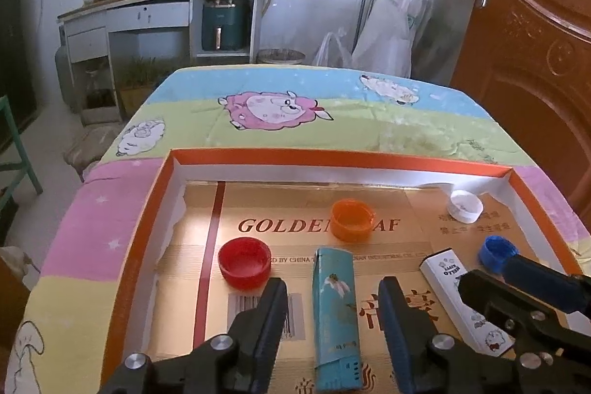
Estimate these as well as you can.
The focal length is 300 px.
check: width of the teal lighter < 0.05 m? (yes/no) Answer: yes
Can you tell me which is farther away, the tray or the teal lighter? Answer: tray
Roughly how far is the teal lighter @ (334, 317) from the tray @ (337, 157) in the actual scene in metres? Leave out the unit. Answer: 0.120
